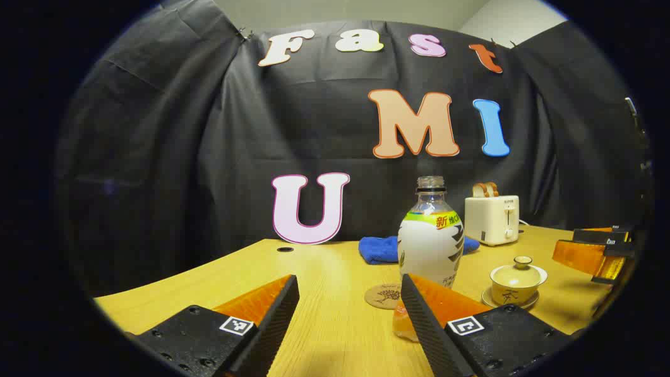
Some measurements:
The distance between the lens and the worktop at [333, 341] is 18.0cm.
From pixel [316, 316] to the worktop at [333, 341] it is 7.1cm.
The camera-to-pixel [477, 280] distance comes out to 28.1cm.
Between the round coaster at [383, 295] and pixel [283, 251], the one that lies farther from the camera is pixel [283, 251].
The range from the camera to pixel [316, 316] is 24.6cm.
